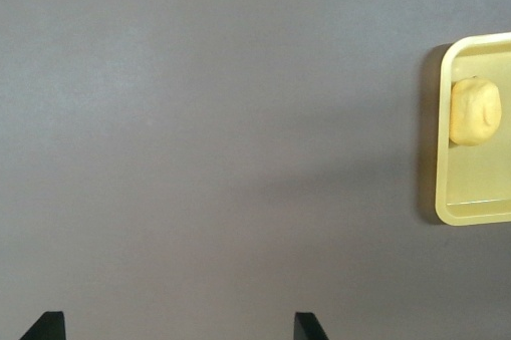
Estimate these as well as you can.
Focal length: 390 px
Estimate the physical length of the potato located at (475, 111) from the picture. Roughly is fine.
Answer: around 9 centimetres
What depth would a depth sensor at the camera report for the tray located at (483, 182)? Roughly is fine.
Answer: around 56 centimetres
